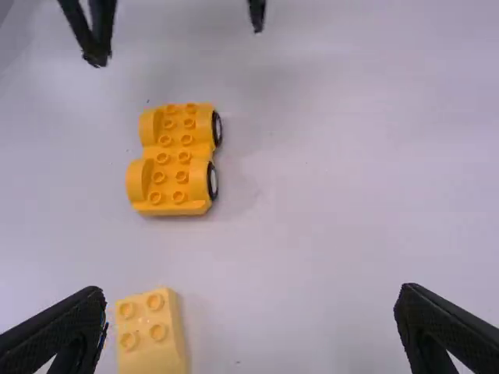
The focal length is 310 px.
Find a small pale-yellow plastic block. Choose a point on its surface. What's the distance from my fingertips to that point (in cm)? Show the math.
Where the fingertips would meet: pixel (252, 302), depth ~ 9.5 cm
Small pale-yellow plastic block: pixel (151, 346), depth ~ 16.2 cm
Forward = object depth - fingertip depth = 16.2 - 9.5 = 6.7 cm
Right of the fingertips ~ -5.3 cm
Down from the fingertips ~ 4.8 cm
Distance = sqrt(forward**2 + right**2 + down**2) = sqrt(6.7**2 + (-5.3)**2 + 4.8**2) = 9.8 cm
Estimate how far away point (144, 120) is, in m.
0.22
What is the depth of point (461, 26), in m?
0.29
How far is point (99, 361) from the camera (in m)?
0.18
